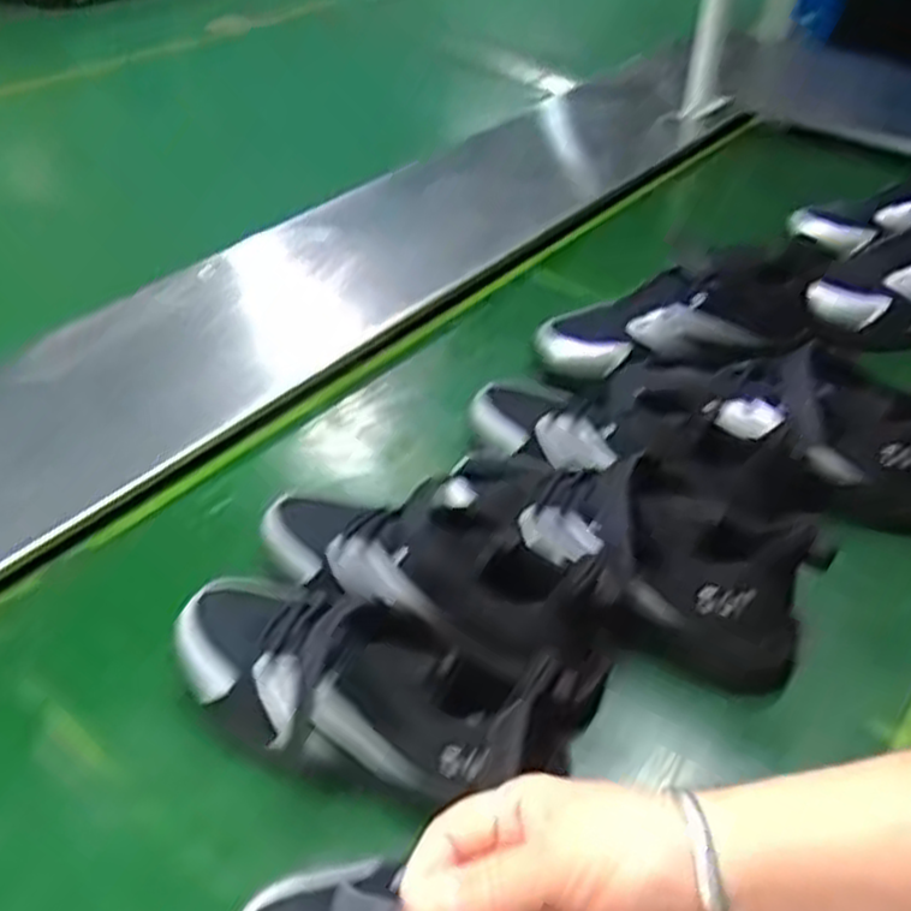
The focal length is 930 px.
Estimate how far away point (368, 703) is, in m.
0.503
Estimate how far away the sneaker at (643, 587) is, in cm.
63.1
